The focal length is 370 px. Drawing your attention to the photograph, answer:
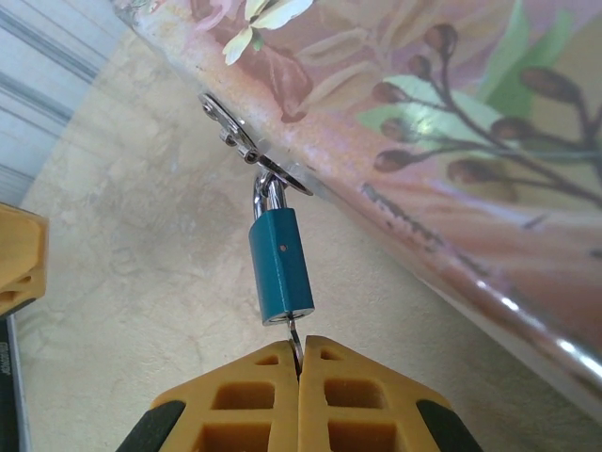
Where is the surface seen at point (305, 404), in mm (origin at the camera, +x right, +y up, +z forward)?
(1, -31, 63)

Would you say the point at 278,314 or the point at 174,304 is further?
the point at 174,304

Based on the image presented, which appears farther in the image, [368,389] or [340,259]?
[340,259]

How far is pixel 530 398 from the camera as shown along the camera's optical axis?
9.8 centimetres

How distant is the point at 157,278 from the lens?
22.9 centimetres

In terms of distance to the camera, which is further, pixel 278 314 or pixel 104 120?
pixel 104 120

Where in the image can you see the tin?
(423, 142)

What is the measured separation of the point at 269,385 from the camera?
7.1cm

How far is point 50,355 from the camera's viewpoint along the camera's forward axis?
28.2 centimetres

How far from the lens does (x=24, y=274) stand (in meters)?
0.128

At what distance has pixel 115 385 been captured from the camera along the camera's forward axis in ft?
0.709

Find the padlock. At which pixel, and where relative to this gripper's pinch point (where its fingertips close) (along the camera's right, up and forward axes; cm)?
(280, 266), offset (-0.5, 2.5, -1.2)

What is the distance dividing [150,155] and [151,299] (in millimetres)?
131

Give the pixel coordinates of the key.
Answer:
(295, 336)

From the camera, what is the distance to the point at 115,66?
0.461m

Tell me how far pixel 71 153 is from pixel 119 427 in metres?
0.354

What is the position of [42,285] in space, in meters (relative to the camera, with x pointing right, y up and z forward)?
(-0.099, -0.024, 0.142)

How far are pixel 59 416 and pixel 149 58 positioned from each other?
0.337 metres

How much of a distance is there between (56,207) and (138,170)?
0.544ft

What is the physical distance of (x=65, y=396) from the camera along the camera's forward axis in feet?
0.808
